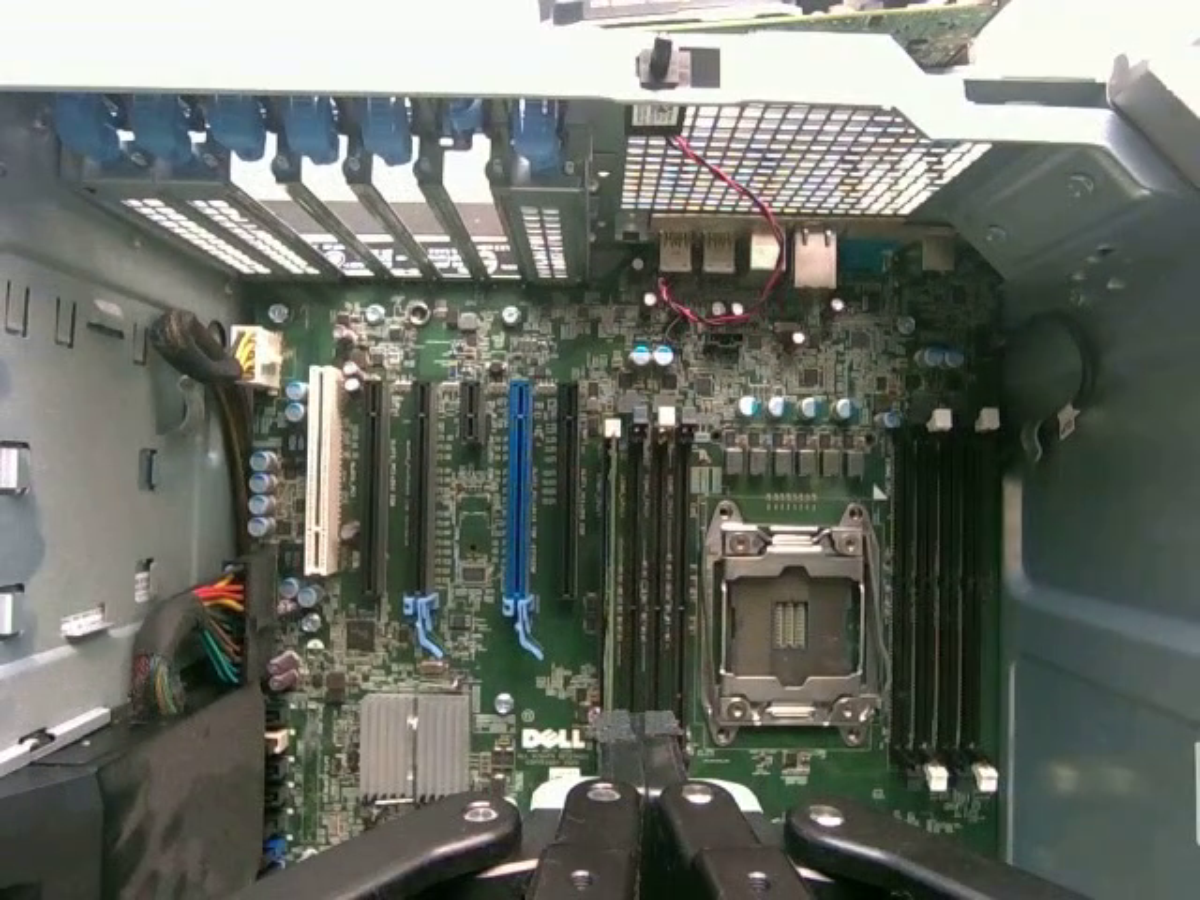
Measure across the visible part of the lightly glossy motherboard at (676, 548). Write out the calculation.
Physical size ≈ 30.8 cm
Endpoints: (279, 553), (993, 545)
Size in pixels = sqrt((993 - 279)^2 + (553 - 545)^2) = 714 px
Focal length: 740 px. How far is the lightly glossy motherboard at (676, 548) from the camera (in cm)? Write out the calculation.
Distance = focal length * physical size / size in pixels = 740 * 30.8 / 714 = 31.9 cm
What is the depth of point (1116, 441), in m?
0.254
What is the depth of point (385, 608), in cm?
31.6
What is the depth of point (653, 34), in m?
0.170
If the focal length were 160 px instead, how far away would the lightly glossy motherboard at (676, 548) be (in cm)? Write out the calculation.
Distance = focal length * physical size / size in pixels = 160 * 30.8 / 714 = 6.9 cm
